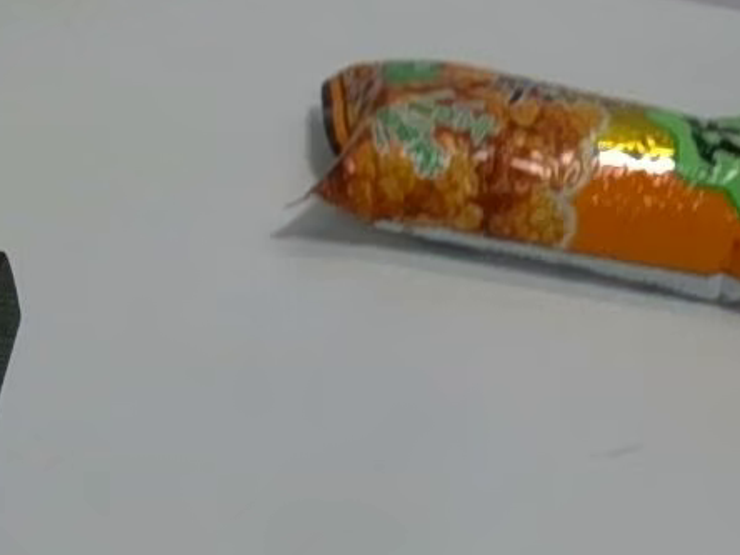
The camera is 8 inches above the tabletop.
